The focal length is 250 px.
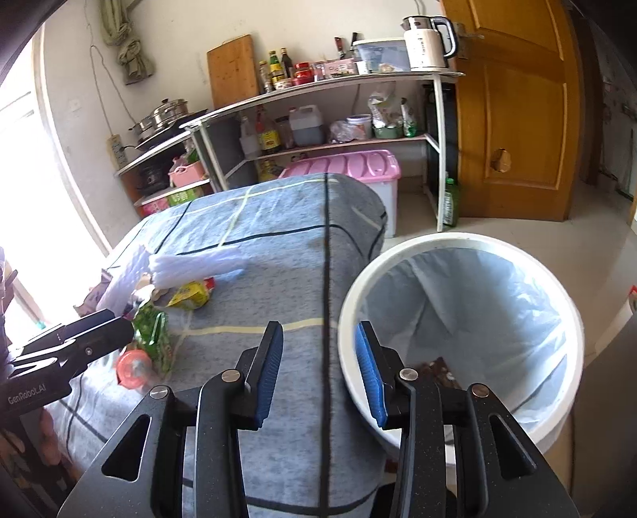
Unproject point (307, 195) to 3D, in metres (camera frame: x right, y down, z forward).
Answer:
(-0.015, -0.124, 0.402)

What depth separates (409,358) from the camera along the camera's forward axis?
32.3 centimetres

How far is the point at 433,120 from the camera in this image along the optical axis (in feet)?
3.03

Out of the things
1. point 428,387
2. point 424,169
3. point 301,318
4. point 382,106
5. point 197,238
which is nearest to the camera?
point 428,387

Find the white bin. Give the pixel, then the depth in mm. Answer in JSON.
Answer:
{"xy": [462, 339], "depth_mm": 285}

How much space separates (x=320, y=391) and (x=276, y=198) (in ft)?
1.12

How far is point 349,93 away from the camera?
1047 millimetres

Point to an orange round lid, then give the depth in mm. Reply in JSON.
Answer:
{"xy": [133, 369], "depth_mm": 165}

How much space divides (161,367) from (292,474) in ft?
0.51

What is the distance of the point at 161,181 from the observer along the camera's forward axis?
115.8 centimetres

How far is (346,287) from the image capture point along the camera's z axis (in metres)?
0.25

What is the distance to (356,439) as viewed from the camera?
5.63 inches

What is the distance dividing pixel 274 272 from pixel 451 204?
1.00 meters

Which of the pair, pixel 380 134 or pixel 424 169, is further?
pixel 424 169

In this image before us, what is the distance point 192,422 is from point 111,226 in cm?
158.4

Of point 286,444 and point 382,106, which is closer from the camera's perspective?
point 286,444

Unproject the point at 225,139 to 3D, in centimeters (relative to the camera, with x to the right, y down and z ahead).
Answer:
(-46.6, -66.0, 106.9)

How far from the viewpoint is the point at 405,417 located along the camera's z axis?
0.208ft

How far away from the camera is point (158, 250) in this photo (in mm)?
400
